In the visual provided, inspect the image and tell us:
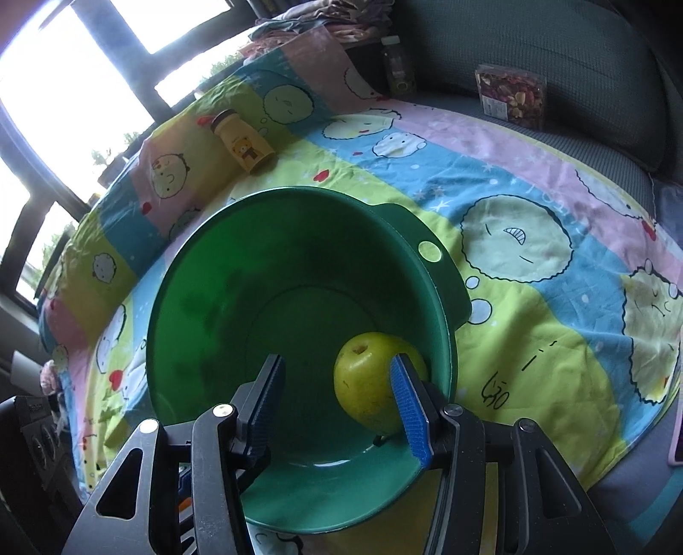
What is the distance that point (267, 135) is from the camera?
1.503ft

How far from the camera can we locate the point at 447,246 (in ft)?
0.71

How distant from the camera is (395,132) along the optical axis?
366 mm

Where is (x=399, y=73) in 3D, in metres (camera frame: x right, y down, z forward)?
(0.128, -0.468, 0.409)

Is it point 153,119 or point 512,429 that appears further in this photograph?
point 153,119

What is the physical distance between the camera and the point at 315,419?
7.09 inches

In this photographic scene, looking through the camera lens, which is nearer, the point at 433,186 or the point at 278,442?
the point at 278,442

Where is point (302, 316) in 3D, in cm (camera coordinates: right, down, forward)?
(-2.9, 1.8, 20.2)

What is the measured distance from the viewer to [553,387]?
0.414ft

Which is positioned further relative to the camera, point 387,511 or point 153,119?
point 153,119

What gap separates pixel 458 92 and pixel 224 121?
0.47 metres

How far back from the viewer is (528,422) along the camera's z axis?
0.213 feet

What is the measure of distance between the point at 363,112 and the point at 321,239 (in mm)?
448

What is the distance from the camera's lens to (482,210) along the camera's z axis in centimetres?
22.6

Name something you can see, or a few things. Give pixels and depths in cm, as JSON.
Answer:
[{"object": "green plastic basin", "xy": [205, 273], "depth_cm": 18.4}, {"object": "yellow-green pear", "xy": [366, 384], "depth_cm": 13.1}, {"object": "small dark bottle", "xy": [399, 68], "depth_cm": 40.1}, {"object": "yellow bottle", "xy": [243, 142], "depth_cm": 39.6}]

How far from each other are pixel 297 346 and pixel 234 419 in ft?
0.42

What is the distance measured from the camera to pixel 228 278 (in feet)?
0.64

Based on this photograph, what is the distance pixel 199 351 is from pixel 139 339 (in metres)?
0.27
